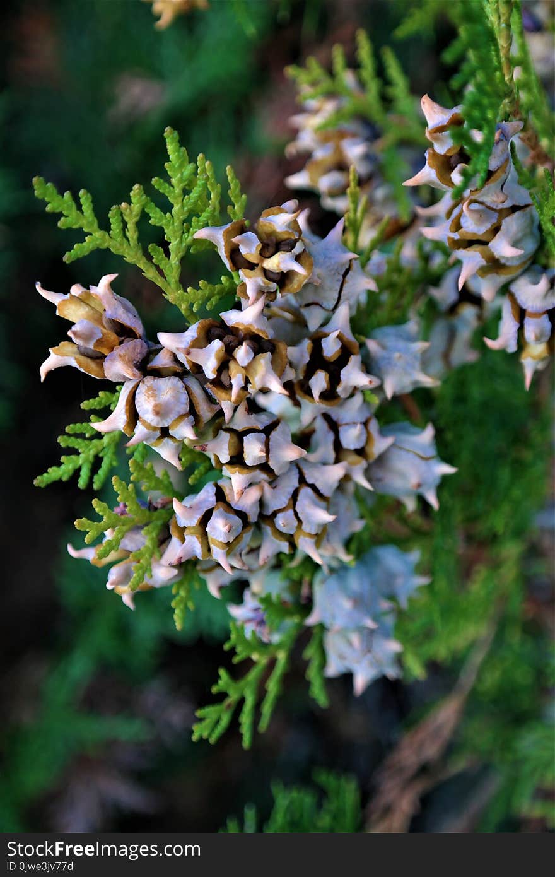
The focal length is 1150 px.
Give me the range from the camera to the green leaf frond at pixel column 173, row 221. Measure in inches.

7.4

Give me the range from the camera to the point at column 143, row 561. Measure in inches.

7.5

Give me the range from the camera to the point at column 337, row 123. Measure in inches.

9.8

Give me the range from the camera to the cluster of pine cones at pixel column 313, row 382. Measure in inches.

7.4

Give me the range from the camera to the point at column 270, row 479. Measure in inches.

7.4

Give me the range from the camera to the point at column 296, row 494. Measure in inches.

7.5

